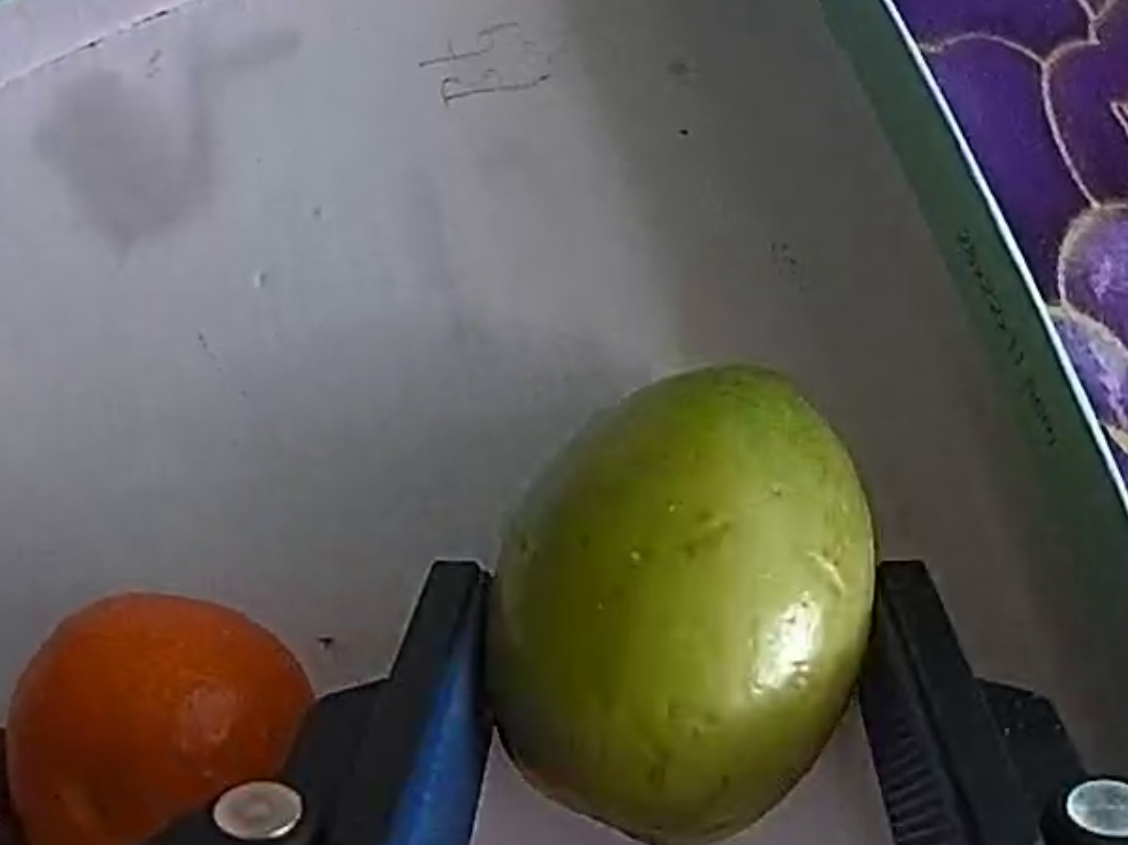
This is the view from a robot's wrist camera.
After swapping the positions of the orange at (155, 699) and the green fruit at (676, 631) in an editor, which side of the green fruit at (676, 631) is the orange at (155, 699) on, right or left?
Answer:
right
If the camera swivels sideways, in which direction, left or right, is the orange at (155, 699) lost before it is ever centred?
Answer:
right
